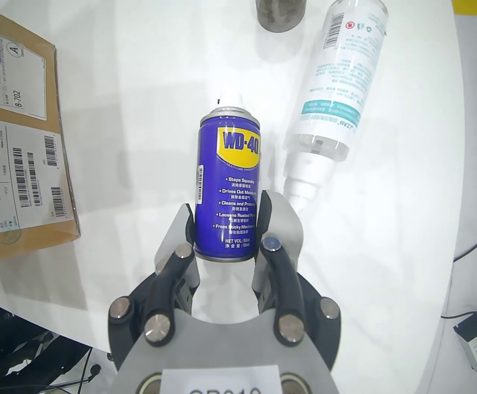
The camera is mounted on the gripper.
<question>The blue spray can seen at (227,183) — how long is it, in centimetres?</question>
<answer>9.0 centimetres</answer>
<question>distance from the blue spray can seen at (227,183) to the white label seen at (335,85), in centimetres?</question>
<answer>8.7 centimetres</answer>
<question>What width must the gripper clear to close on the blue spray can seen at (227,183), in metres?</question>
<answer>0.039 metres</answer>
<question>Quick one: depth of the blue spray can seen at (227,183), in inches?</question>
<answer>4.2 inches</answer>
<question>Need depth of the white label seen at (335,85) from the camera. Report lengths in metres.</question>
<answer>0.102 metres</answer>
